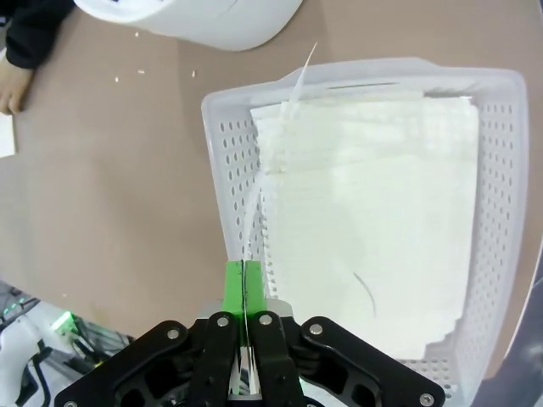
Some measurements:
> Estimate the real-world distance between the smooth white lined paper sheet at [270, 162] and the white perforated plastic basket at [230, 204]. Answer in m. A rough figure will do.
~0.05 metres.
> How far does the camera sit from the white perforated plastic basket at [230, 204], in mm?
~224 millimetres.
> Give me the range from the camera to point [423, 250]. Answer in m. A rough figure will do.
~0.25 metres.
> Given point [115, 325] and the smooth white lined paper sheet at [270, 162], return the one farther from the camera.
Point [115, 325].
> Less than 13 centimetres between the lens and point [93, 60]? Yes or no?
No.
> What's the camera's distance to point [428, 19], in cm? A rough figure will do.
~19 centimetres.
